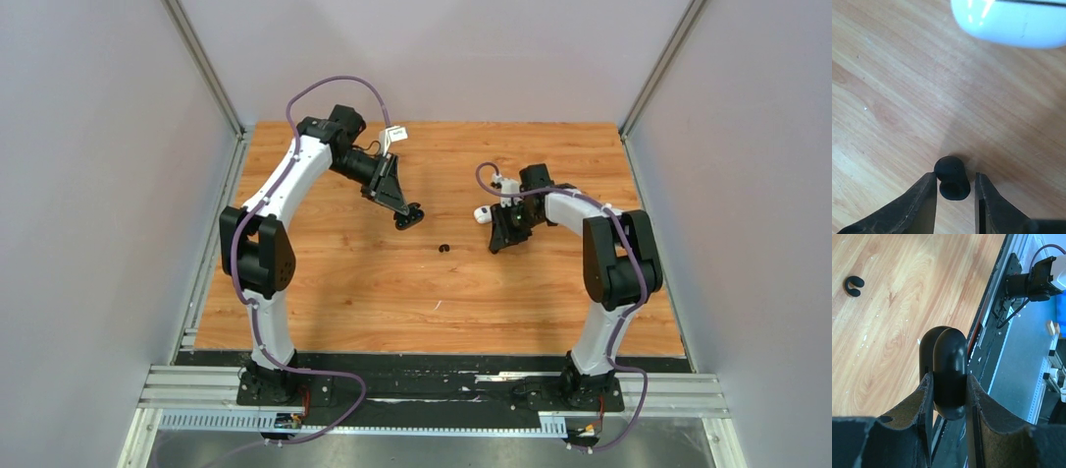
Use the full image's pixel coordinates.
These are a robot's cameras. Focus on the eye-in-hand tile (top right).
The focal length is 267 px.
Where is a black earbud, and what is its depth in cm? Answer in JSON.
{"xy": [952, 180], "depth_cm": 14.8}
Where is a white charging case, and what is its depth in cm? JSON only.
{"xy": [1025, 22], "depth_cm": 8.9}
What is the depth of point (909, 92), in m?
0.147
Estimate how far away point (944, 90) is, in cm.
13.8
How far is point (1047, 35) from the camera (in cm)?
9.1
